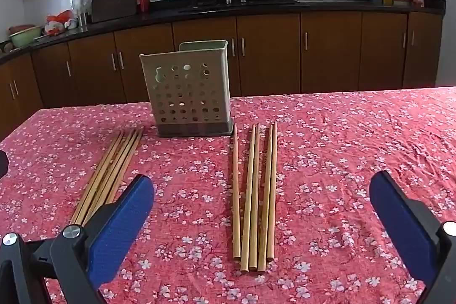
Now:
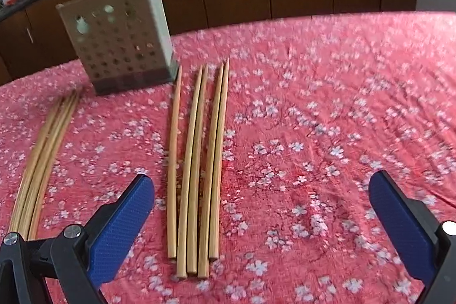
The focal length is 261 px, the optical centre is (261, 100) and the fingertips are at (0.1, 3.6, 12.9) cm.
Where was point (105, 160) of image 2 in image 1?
[173, 187]
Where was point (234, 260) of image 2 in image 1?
[285, 261]
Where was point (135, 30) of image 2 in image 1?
[206, 88]
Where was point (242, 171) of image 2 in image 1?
[291, 202]
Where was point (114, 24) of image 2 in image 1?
[188, 80]
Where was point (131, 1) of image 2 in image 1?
[207, 64]
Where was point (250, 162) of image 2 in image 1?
[297, 196]
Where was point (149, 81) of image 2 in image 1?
[209, 132]
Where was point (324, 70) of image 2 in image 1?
[352, 135]
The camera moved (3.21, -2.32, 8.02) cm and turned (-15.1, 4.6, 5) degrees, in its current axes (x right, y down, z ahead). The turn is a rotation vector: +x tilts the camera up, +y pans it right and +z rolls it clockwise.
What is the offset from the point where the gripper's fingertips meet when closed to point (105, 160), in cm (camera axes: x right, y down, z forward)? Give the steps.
In image 1: (173, 187)
Lens distortion: too large to triangulate
Depth by eye ≈ 22.4 cm
Right of the camera ≈ -15.8 cm
Down from the camera ≈ 6.1 cm
From the fingertips = (right, down, depth) - fingertips = (-15.8, 6.1, 22.4) - (0.1, 3.6, 12.9) = (-15.9, 2.5, 9.5) cm
Is that point where the fingertips would close? no
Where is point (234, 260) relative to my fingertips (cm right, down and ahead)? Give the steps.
In image 1: (285, 261)
Lens distortion: noticeable, but triangulation still works here
With the camera's turn undone = (285, 261) rotated by (15.1, -4.6, -5) degrees = (272, 176)
Parallax in y = 176 - 260 = -84 px
Pixels from centre = 176 - 100 = 76 px
Depth = (focal length × move down - pixels from centre × move ahead) / parallax = (261 × (-2.32) - 76 × 8.02) / (-84) = (-605.52 - 609.52) / (-84) = -1215.04 / (-84) = 14.5 cm
Right of the camera ≈ -1.8 cm
Down from the camera ≈ 10.3 cm
From the fingertips = (right, down, depth) - fingertips = (-1.8, 10.3, 14.5) - (0.1, 3.6, 12.9) = (-1.9, 6.7, 1.6) cm
Is that point where the fingertips would close? no
